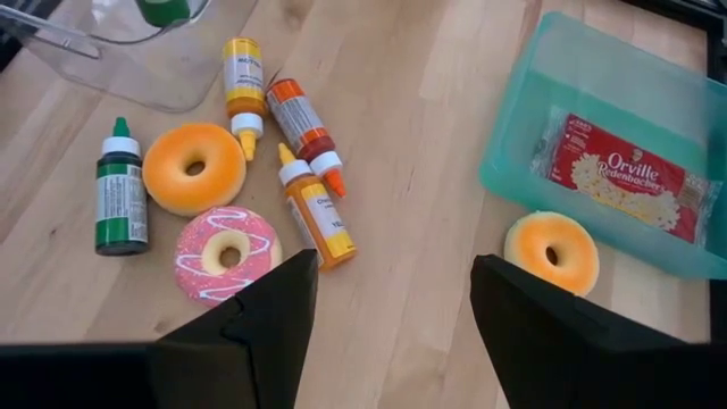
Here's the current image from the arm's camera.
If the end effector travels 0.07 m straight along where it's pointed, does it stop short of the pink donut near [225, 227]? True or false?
true

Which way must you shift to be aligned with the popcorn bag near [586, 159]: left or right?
right

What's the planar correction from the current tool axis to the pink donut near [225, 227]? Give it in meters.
0.120 m left, then 0.067 m down

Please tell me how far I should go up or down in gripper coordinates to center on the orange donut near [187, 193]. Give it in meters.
0.043 m down

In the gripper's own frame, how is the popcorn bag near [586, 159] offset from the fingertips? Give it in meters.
0.219 m right, then 0.036 m down, then 0.271 m forward

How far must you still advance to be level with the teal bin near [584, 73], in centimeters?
32.9 cm

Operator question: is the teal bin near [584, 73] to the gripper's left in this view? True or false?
false

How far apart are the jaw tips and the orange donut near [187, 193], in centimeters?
24.5 cm

